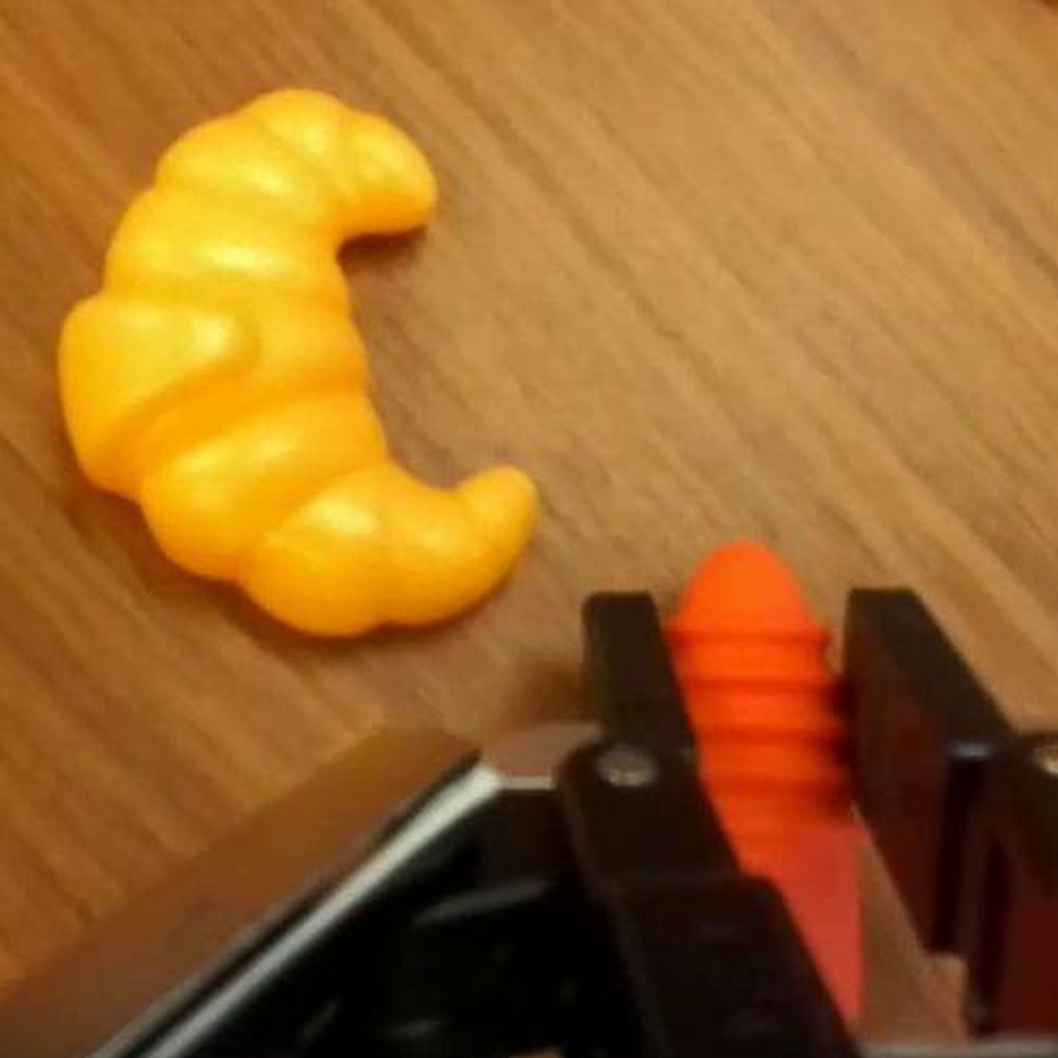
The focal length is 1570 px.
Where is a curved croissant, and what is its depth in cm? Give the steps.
Location: (219, 415)
Edge pixels: (193, 131), (357, 631)
Size in pixels = √((357 − 193)² + (631 − 131)²) = 526 px
True size ≈ 6.1 cm
Depth = focal length × true size / size in pixels = 1570 × 6.1 / 526 = 18.2 cm
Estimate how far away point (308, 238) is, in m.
0.181
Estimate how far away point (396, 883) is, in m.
0.110
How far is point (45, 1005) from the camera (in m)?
0.097
